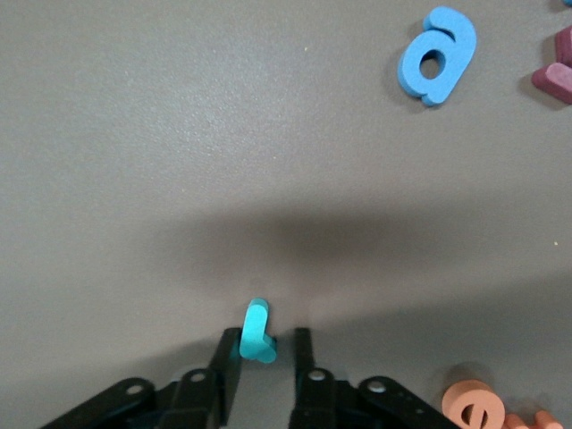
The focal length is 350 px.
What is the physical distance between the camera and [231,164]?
0.15 m

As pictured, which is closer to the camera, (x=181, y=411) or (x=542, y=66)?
(x=181, y=411)

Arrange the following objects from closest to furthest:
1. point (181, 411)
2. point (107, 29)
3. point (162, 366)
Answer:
point (181, 411)
point (107, 29)
point (162, 366)

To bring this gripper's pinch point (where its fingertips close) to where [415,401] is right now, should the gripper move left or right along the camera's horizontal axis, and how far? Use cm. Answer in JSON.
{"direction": "right", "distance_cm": 4.8}

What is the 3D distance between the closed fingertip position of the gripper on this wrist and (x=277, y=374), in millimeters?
12

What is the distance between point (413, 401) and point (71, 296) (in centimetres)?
14.5

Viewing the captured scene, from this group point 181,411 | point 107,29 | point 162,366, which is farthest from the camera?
point 162,366

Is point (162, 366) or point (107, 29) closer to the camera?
point (107, 29)

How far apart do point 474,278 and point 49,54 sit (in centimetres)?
20.4

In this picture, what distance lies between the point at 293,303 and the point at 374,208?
0.180ft

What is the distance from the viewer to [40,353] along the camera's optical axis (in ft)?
0.52

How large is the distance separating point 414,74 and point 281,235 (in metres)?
0.08

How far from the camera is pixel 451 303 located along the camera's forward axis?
0.512 ft

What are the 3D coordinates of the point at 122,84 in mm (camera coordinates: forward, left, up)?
(141, 68, 55)

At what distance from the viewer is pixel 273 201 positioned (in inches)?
5.86

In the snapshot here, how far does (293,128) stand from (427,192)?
0.06 m

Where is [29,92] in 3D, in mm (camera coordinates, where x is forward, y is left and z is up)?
(142, 107, 52)

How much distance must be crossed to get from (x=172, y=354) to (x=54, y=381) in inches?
2.24

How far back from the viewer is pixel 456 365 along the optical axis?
160mm

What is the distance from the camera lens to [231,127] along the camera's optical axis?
144mm

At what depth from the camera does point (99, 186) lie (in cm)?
14.7

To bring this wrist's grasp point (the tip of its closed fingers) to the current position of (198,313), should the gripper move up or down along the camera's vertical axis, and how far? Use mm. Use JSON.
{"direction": "up", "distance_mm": 20}

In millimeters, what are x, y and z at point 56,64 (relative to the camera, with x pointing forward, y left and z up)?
(140, 95, 63)

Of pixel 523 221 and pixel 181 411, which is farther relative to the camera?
pixel 523 221

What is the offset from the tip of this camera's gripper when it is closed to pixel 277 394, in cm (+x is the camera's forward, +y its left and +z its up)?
(-0.3, -0.5, -2.0)

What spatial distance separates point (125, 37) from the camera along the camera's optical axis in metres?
0.14

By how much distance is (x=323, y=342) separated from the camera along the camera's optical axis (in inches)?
6.22
